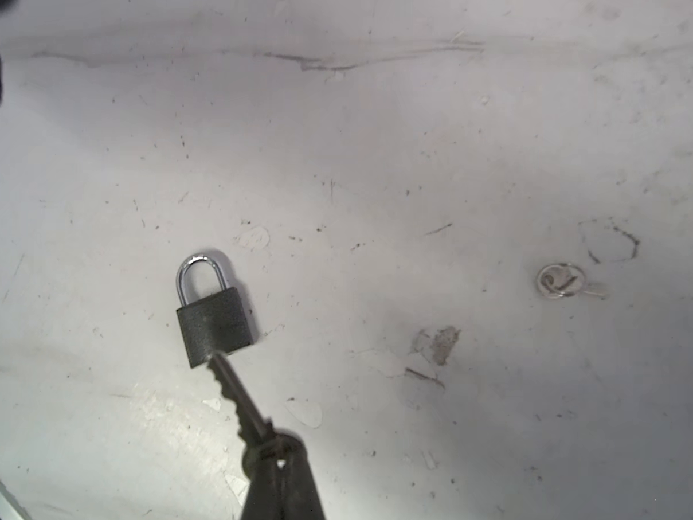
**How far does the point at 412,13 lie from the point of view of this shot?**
Looks like 0.219 metres.

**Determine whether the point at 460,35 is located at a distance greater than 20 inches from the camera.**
No

